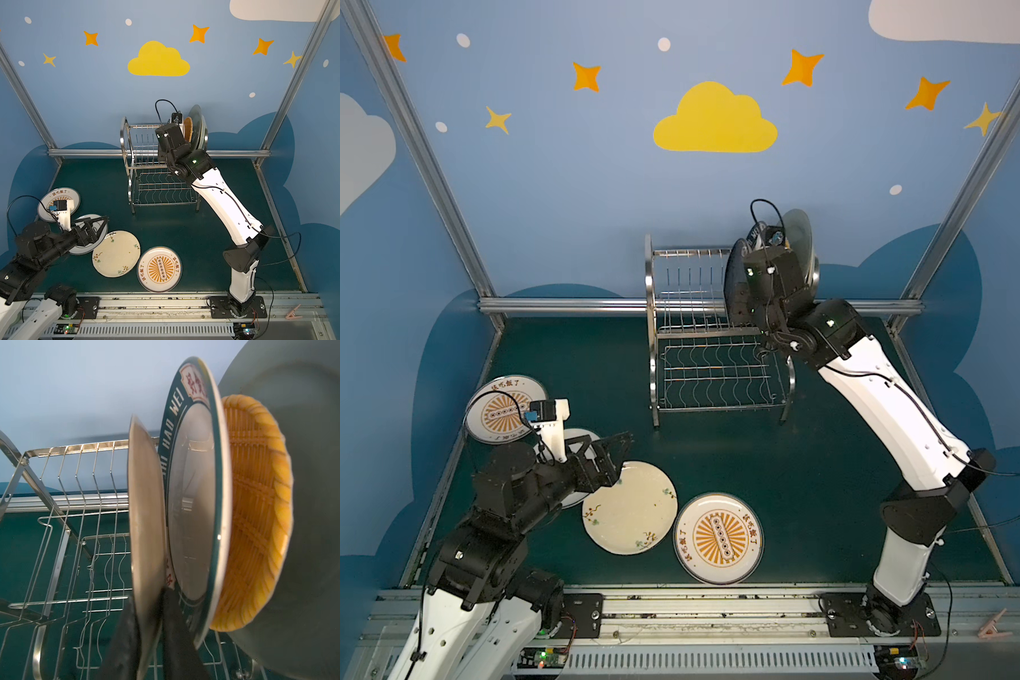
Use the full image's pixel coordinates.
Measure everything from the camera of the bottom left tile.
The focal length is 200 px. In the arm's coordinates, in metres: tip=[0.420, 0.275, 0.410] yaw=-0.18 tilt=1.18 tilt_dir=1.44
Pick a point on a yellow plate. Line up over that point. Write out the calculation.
Yellow plate: at (257, 516)
Going straight down, the gripper lands at: (141, 601)
Offset right in the image ≈ 0.067 m
Offset up in the image ≈ 0.038 m
Image right, in the arm's axes = (cos(yaw), sin(yaw)) = (cos(-0.18), sin(-0.18)) = (0.984, -0.179)
Image up, in the arm's axes = (-sin(yaw), cos(yaw)) = (0.179, 0.984)
Move = offset right * image right + offset up * image up = 0.067 * (0.984, -0.179) + 0.038 * (0.179, 0.984) = (0.073, 0.025) m
Goal = tip + move = (0.420, 0.275) + (0.073, 0.025) = (0.493, 0.300) m
Distance to move = sqrt(0.073^2 + 0.025^2) = 0.077 m
Lined up before the move (within 0.02 m)? 0.077 >= 0.02, so no
